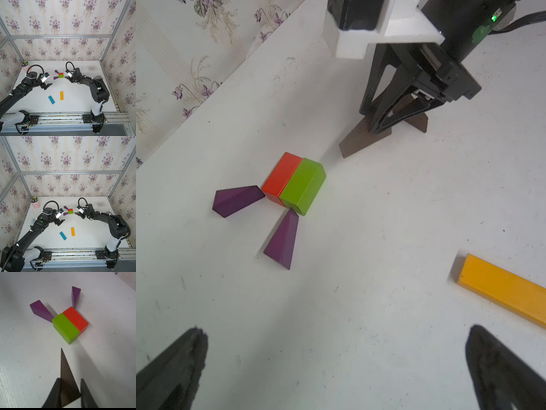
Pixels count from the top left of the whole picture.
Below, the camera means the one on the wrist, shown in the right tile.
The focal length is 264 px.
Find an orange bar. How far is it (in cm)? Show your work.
Location: (514, 294)
Endpoints: (507, 309), (522, 277)
Size in the image = √((522 − 507)² + (309 − 277)²) = 35 px
Physical size ≈ 3.1 cm
Distance from the camera = focal length × physical size ÷ size in the image = 264 × 3.1 ÷ 35 = 23.4 cm
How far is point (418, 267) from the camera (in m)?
0.282
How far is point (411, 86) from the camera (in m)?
0.244
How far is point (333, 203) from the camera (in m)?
0.339
